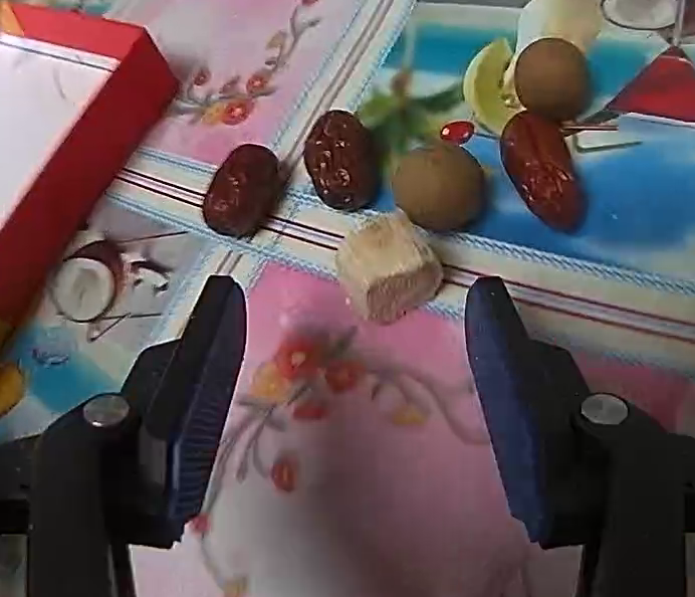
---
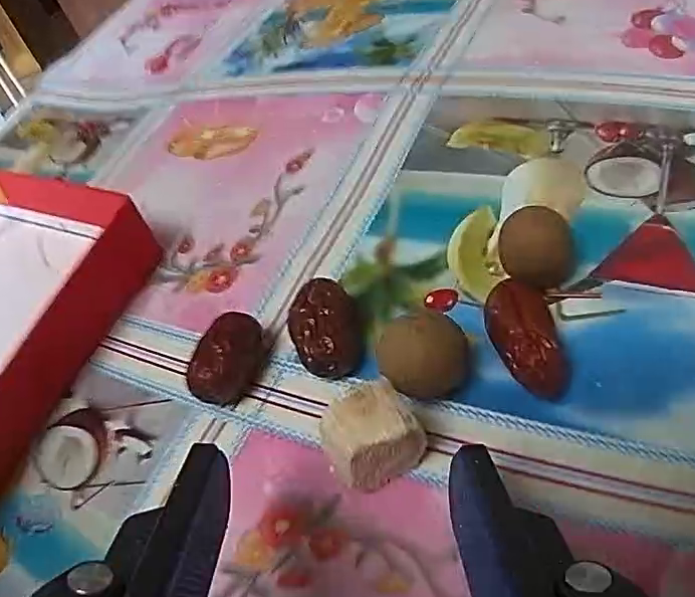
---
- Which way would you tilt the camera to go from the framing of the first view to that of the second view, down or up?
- up
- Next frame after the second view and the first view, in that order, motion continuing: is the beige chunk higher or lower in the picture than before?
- higher
